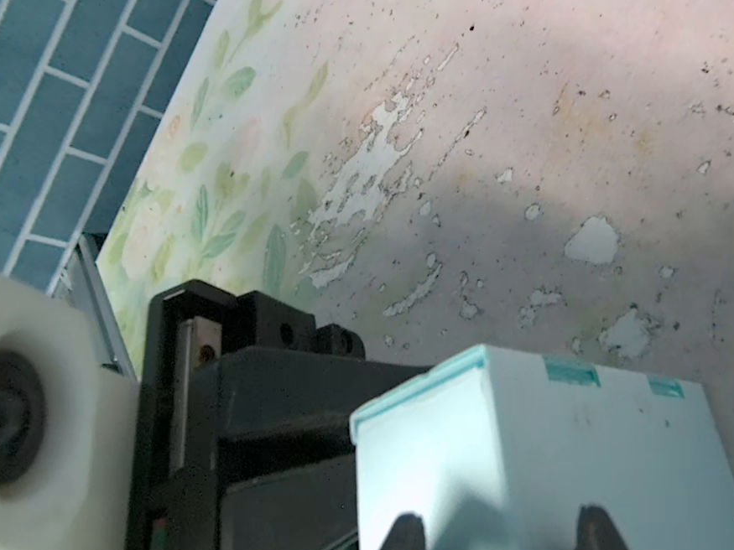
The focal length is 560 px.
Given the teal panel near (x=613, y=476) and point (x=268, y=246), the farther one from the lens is point (x=268, y=246).
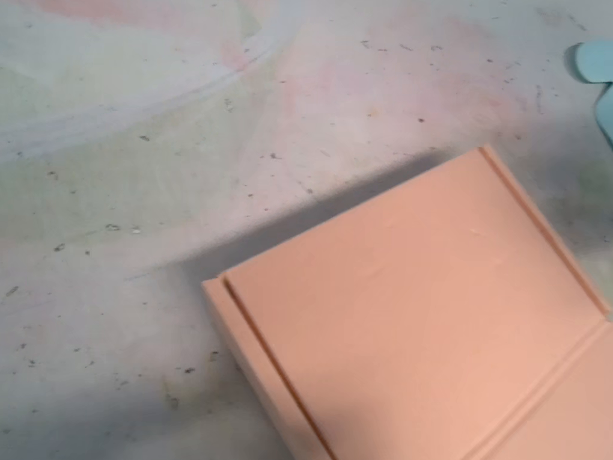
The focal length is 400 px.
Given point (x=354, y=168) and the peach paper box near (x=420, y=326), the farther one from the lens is point (x=354, y=168).
